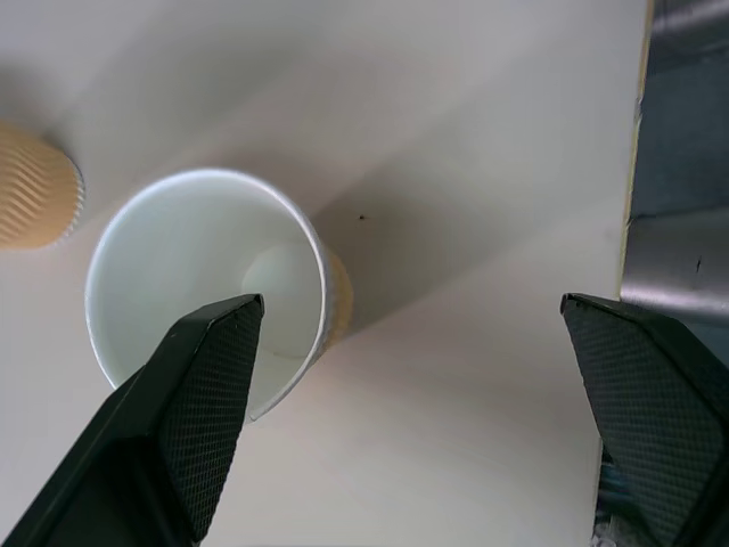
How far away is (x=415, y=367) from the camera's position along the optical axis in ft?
0.674

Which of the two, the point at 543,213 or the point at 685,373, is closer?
the point at 685,373

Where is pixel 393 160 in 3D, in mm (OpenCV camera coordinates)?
(13, -54, 209)

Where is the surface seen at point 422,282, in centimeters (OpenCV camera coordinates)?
(2.6, 0.3, 20.6)

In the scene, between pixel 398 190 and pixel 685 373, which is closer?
pixel 685 373

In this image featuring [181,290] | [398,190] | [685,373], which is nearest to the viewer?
[685,373]

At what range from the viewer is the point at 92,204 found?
24.1cm

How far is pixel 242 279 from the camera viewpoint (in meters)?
0.211

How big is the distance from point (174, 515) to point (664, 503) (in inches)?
2.90

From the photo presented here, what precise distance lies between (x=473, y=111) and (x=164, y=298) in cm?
15.1

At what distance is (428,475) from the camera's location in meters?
0.204

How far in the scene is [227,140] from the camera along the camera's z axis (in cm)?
22.5

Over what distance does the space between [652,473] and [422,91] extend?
0.589 ft

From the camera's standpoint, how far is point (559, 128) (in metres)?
0.194

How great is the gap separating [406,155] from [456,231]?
0.042m

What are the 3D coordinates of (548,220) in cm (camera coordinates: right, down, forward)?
(8.0, -2.4, 19.5)

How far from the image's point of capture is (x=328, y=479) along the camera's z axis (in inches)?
8.36

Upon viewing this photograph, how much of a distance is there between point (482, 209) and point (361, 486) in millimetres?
140

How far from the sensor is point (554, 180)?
0.194 metres

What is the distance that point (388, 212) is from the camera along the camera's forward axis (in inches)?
8.24

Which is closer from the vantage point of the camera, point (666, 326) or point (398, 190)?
point (666, 326)

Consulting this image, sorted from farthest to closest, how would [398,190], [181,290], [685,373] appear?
[398,190] → [181,290] → [685,373]

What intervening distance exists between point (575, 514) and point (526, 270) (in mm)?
108
